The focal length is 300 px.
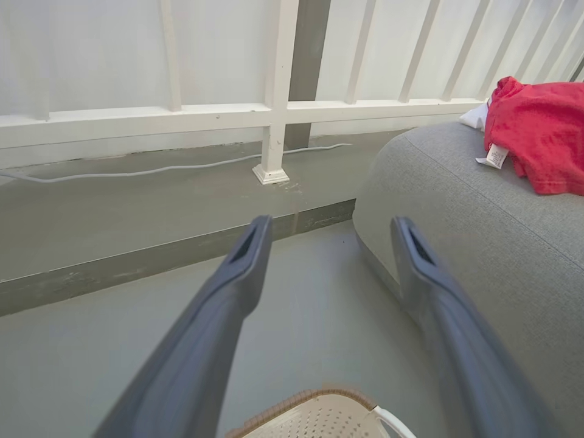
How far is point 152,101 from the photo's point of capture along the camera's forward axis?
75.5 centimetres

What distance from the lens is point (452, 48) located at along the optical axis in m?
0.921

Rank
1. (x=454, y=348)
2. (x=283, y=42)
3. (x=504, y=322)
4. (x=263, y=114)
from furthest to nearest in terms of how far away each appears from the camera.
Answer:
(x=263, y=114), (x=283, y=42), (x=504, y=322), (x=454, y=348)

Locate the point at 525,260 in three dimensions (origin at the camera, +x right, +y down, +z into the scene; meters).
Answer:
(0.274, 0.049, 0.319)

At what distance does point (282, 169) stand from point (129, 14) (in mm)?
459

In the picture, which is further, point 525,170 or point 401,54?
point 401,54

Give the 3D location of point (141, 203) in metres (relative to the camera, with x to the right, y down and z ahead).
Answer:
(-0.307, -0.033, 0.635)

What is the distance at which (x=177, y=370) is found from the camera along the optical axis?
6.1cm

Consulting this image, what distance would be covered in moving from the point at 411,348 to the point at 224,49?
2.634ft

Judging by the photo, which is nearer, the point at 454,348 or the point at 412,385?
the point at 454,348

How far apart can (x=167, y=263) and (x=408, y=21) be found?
39.27 inches

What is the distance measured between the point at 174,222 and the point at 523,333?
59.2 centimetres

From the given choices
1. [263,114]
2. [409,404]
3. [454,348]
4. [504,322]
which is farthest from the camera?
[263,114]

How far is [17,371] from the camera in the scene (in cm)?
44.6

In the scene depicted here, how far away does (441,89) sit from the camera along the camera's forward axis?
1.031 meters

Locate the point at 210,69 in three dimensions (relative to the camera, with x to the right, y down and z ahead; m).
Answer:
(-0.208, -0.384, 0.763)

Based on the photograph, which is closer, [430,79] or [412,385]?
[412,385]

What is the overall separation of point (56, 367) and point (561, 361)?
0.665 metres

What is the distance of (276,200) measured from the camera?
0.696 meters

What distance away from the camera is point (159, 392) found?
0.186ft

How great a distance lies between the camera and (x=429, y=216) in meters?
0.418

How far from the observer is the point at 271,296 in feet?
1.920

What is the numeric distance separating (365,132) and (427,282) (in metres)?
1.063
